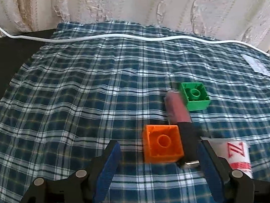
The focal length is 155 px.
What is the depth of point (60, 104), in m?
0.16
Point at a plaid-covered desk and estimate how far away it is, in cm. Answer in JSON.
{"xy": [59, 98], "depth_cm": 16.5}
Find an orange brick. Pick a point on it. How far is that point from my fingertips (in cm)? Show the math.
Where the fingertips would meet: at (157, 143), depth ≈ 13.1 cm
Orange brick: at (163, 143), depth ≈ 13.6 cm
Forward = object depth - fingertip depth = 13.6 - 13.1 = 0.5 cm
Right of the fingertips ≈ 0.5 cm
Down from the fingertips ≈ 0.2 cm
Straight-line distance = √(forward² + right² + down²) = √(0.5² + 0.5² + 0.2²) = 0.7 cm
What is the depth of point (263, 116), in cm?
21.4
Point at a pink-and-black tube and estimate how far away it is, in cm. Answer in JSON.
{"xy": [182, 119], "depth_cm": 16.2}
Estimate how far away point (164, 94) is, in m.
0.20
